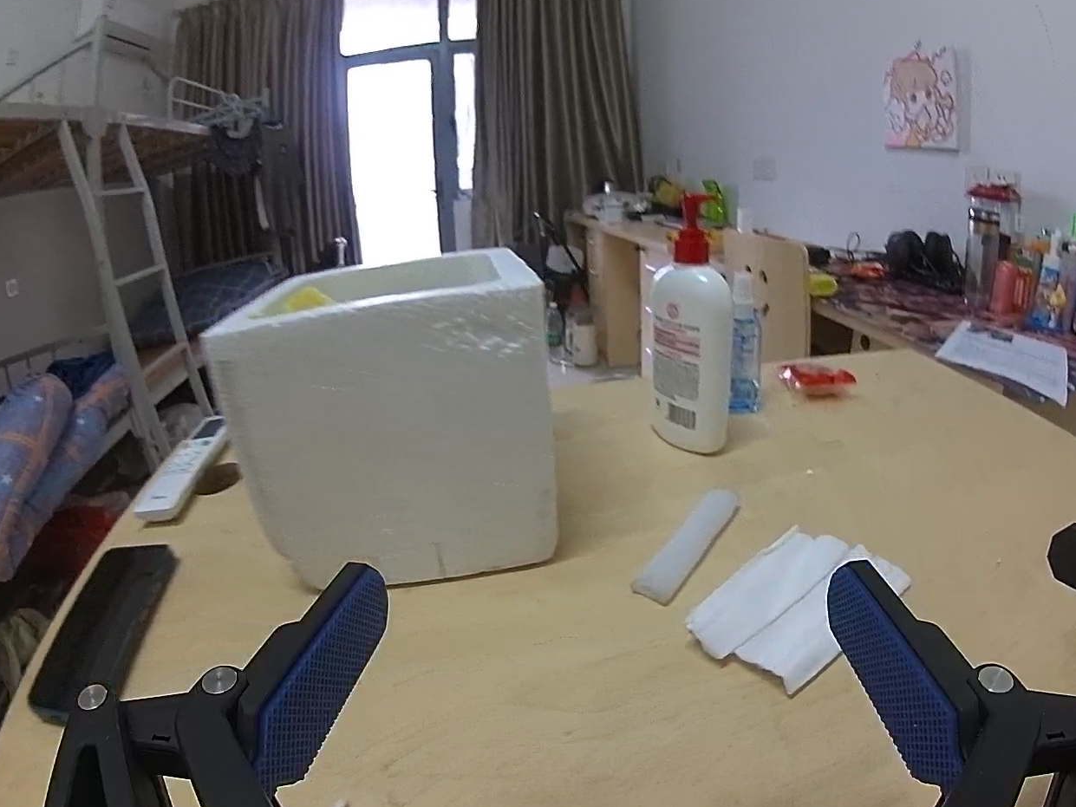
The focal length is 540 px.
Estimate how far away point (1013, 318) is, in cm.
83.1
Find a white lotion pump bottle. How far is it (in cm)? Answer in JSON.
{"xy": [691, 362], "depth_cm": 37.9}
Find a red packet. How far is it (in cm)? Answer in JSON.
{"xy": [817, 380], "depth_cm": 49.0}
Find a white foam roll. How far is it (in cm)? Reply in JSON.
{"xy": [687, 544], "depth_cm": 29.8}
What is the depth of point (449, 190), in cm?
327.9
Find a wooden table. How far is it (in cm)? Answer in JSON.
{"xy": [603, 744], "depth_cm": 18.8}
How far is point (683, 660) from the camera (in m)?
0.23
